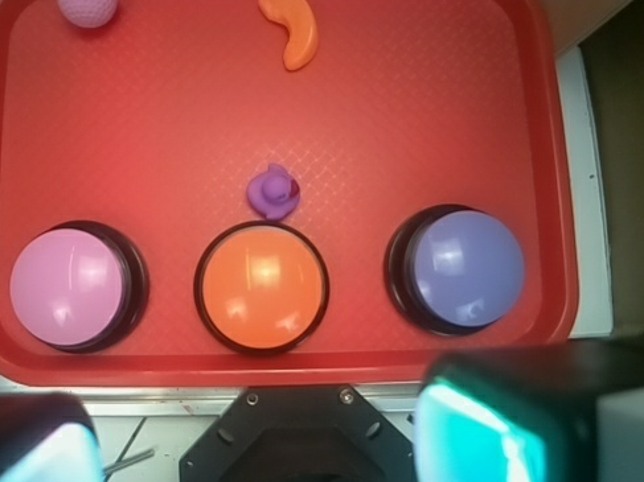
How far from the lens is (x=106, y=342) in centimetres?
25.7

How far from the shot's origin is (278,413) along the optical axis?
260 mm

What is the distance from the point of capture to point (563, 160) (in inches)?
12.42

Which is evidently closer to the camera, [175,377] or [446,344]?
[175,377]

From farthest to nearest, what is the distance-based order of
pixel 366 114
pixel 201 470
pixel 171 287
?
1. pixel 366 114
2. pixel 171 287
3. pixel 201 470

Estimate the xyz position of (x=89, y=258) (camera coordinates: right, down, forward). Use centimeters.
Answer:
(-13.7, 1.0, 24.2)

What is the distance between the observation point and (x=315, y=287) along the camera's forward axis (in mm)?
258

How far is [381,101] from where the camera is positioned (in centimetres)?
31.6

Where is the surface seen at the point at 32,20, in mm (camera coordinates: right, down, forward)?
(-209, -163, 289)

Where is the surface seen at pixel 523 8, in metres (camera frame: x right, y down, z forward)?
(0.149, -0.171, 0.333)

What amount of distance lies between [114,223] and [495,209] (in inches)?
10.29

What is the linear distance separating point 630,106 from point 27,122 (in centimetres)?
42.3

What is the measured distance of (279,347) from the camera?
0.849 feet

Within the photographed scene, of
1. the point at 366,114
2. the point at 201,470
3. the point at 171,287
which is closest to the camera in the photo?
the point at 201,470

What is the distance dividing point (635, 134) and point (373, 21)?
198mm

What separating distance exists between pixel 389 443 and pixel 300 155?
19.2cm

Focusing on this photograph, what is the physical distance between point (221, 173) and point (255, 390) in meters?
0.14

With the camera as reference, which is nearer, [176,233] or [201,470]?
[201,470]

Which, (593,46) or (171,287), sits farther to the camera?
(593,46)

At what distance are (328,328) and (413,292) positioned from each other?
0.192 ft

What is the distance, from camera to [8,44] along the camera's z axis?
0.28 metres

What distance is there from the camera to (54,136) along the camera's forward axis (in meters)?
0.28

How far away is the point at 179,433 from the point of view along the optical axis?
0.890 ft
